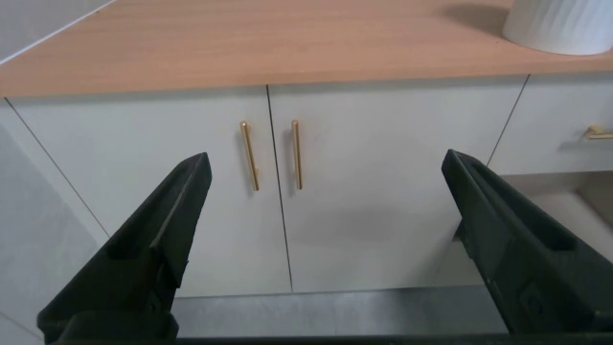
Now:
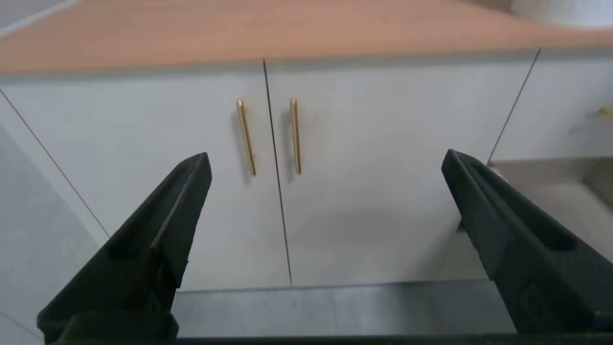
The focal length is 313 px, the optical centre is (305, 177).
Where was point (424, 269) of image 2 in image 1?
[421, 276]
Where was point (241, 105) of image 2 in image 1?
[245, 126]
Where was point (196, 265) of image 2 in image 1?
[197, 270]
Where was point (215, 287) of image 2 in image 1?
[217, 292]
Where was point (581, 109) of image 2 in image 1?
[571, 128]
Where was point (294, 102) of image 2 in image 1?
[296, 123]
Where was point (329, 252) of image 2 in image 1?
[328, 260]
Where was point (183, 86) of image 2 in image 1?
[190, 108]
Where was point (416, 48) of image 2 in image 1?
[411, 73]
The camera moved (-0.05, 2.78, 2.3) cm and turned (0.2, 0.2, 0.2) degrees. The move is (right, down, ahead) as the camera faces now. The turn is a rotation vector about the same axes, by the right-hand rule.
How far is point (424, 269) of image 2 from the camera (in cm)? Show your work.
Match in image 1: (421, 276)
Lens distortion: small
Without the rotation = (421, 276) rotated by (-0.2, -0.2, -0.2) degrees = (420, 277)
Shift in y = 277 − 269 = 8 px, too small to triangulate
Depth ≈ 84.7 cm
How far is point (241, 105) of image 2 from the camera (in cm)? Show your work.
Match in image 1: (245, 126)
Lens distortion: small
Without the rotation = (245, 126) rotated by (-0.2, -0.2, -0.2) degrees = (244, 127)
Shift in y = 127 − 105 = 22 px
Pixels from centre = 127 − 177 = -50 px
Depth = (focal length × move down − pixels from centre × move ahead) / shift = (313 × 2.78 − (-50) × 2.3) / 22 = (870.14 − (-115)) / 22 = 985.14 / 22 = 44.8 cm
